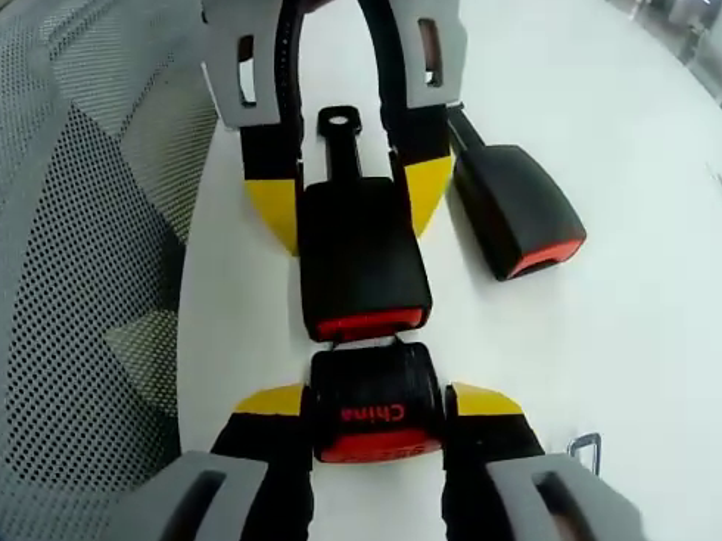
What distance separates the spot at pixel 548,313 from the camera, in millimetres?
Its depth is about 141 millimeters.
Between the spot at pixel 541,211 and the spot at pixel 551,84, which is further from where the shot was taken?
I think the spot at pixel 551,84.
How far is the spot at pixel 224,213 from the spot at pixel 207,239, in millimetres?
Looks like 19 millimeters.
Verify: the spot at pixel 207,239 has smaller depth from the camera than the spot at pixel 557,386. Yes or no?
No
Give the 3D distance separating the spot at pixel 548,313 and the spot at pixel 581,316. Measure in millimetres.
Around 23 millimeters.
The spot at pixel 581,316 is how far from the camera, in millimetres?
140 millimeters or so.
Guess how far the spot at pixel 224,213 is from the lens. Measure in millimetres.
Roughly 164 millimeters.
dist the spot at pixel 551,84 to the spot at pixel 557,386, in millimetres?
Around 273 millimeters.
